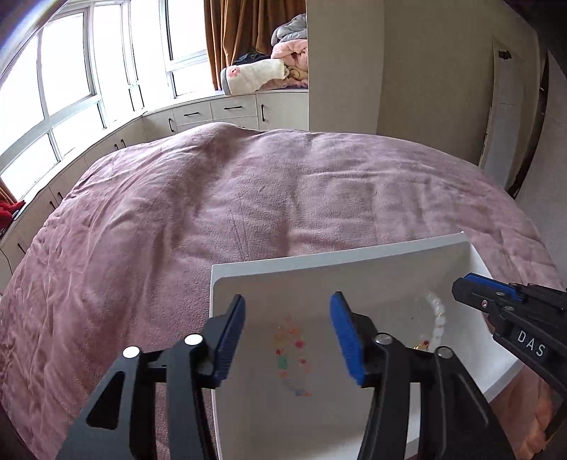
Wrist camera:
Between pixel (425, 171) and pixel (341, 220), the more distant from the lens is pixel (425, 171).
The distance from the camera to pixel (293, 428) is six inches.
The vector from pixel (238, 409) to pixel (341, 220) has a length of twelve inches.
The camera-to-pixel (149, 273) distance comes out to eleven inches.
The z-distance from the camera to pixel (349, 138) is twenty-four inches.
